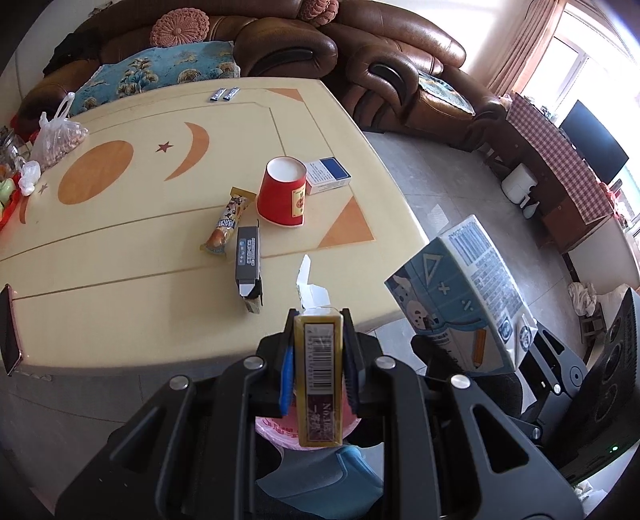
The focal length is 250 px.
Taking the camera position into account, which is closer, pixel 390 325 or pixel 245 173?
pixel 245 173

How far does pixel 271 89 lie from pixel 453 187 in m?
1.290

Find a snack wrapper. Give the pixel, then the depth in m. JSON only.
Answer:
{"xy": [228, 220], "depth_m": 0.312}

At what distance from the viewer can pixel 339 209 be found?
40.3cm

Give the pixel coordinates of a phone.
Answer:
(8, 328)

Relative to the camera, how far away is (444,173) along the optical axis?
144.4cm

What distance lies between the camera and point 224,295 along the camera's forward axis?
11.37 inches

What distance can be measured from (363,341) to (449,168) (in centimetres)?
180.9

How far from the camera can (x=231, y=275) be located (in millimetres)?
304

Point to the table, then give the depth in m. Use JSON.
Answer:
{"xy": [120, 280], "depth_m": 0.257}

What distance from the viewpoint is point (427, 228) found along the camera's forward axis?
1.118 m

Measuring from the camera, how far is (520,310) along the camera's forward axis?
0.099m

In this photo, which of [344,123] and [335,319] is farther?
[344,123]

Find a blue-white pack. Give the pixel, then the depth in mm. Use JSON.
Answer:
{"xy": [328, 174], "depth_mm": 409}

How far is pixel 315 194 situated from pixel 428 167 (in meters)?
1.330

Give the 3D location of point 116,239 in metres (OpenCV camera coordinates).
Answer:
(-0.312, -0.028, 0.280)

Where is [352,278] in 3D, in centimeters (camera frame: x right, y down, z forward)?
(4.5, 3.0, 34.4)

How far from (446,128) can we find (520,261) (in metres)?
1.059

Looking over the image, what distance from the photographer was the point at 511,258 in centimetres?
122.0

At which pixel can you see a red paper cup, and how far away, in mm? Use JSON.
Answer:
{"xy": [282, 192], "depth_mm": 303}

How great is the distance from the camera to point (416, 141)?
1.571 metres

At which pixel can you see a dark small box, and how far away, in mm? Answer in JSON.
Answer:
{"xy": [248, 264], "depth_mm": 260}
